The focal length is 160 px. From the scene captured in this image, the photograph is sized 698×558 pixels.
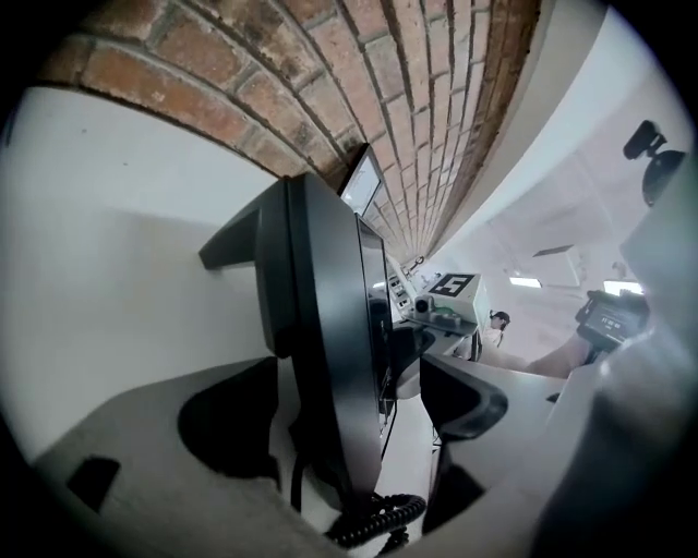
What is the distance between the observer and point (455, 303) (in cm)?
17.5

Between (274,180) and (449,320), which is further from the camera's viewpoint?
(274,180)

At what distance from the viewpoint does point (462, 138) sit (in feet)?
1.234

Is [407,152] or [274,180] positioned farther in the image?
[407,152]

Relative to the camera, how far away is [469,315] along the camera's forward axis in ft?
0.535

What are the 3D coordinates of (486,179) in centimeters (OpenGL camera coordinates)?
(66.0, 46.7, -58.6)

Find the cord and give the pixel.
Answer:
(377, 517)

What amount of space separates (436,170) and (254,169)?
603mm

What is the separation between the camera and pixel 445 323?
0.180m

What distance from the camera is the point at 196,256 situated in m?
0.130

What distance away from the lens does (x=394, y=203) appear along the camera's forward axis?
0.611 metres

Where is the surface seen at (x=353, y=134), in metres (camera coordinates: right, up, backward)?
(0.008, 0.272, -0.258)

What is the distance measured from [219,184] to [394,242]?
3.787ft

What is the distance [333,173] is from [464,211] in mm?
1156

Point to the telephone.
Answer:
(328,328)

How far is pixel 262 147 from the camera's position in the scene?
0.665ft

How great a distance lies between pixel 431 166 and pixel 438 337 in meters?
0.571

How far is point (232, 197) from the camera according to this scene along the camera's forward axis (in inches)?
6.96

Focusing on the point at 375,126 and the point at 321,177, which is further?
the point at 321,177
